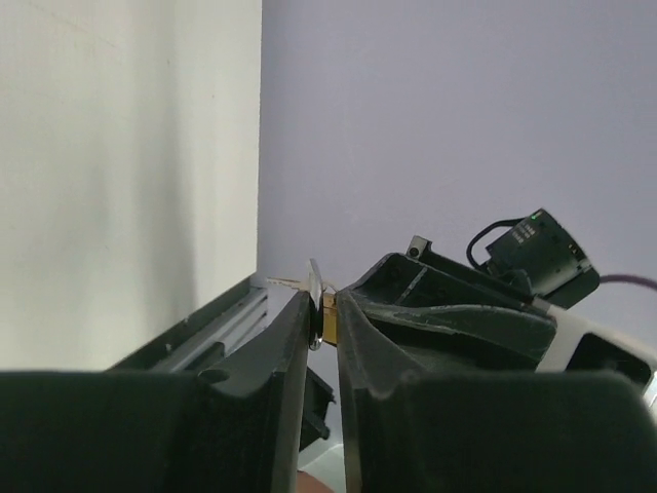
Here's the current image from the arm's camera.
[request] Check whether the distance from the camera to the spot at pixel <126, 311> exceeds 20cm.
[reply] yep
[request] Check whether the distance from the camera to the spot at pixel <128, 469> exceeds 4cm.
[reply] nope
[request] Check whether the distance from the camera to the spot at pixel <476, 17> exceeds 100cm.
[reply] nope
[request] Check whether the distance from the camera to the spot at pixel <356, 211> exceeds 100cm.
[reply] nope
